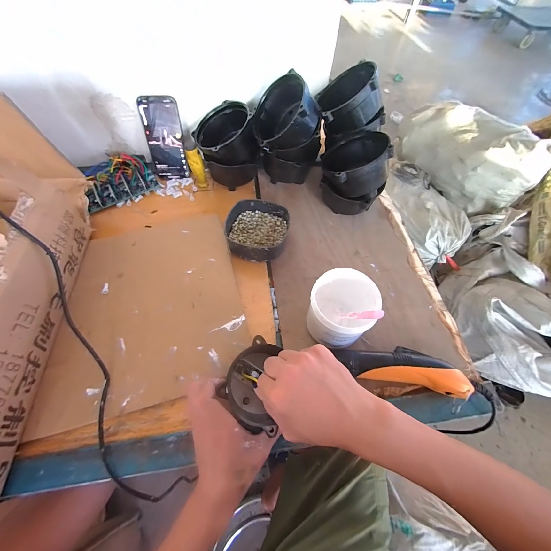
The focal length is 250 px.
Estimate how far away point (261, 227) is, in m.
0.48
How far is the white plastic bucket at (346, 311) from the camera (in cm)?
39.0
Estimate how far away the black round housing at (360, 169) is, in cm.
50.6
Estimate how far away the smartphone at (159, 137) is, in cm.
56.3
